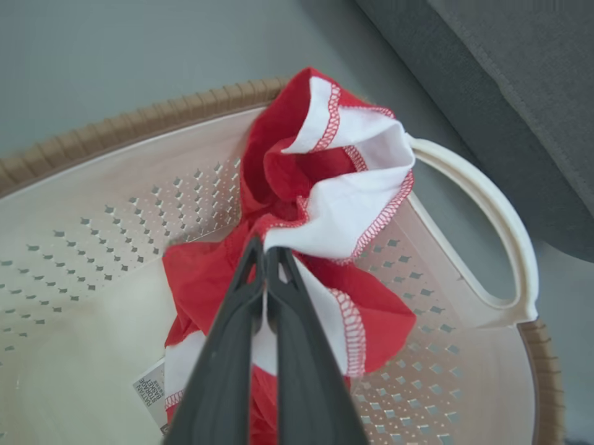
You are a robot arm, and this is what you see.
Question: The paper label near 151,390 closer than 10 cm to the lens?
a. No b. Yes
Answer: a. No

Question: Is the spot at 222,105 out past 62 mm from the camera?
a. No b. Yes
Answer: b. Yes

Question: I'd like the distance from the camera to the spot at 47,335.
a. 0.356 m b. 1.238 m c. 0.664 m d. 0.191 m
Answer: d. 0.191 m

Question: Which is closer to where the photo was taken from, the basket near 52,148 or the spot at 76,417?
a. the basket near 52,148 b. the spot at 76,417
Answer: a. the basket near 52,148

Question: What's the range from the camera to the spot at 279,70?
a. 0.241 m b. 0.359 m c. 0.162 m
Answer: b. 0.359 m

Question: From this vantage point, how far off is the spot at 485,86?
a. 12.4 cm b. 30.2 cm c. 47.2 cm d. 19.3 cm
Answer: b. 30.2 cm

